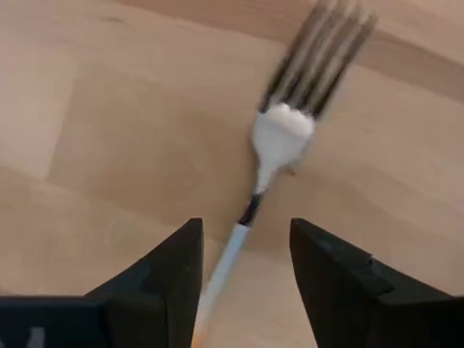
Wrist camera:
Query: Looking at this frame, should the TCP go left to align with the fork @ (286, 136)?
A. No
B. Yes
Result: A.
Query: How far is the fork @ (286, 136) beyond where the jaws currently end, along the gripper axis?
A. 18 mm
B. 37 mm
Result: A.
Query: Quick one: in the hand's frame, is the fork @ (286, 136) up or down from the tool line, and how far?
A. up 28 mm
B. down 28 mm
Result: A.
